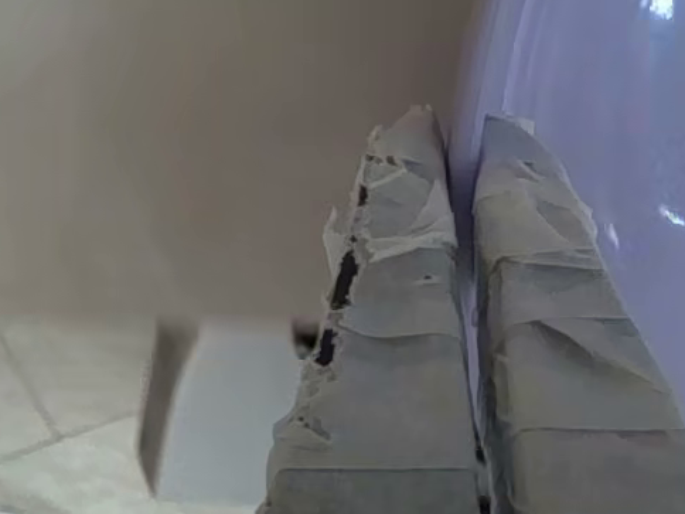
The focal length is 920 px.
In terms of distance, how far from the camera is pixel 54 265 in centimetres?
17.5

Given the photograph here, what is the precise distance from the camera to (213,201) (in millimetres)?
174

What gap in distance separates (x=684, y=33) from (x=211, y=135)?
0.297 feet

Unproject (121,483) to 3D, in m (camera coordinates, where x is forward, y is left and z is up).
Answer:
(1.268, 0.296, -0.302)

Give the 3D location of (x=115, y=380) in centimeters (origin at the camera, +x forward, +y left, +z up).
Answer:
(119.8, 28.8, -15.5)

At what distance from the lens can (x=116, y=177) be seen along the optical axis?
16.9cm

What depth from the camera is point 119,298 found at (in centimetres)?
17.9

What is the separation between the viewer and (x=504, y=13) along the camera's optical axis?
0.13m

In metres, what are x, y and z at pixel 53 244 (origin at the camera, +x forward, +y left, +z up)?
(0.174, 0.054, 0.003)

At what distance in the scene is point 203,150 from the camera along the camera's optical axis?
6.65 inches

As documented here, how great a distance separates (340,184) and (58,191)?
0.05 m

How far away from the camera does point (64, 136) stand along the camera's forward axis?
0.17m

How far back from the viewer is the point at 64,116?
16.3 cm

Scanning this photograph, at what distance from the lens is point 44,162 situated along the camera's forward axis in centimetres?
16.6
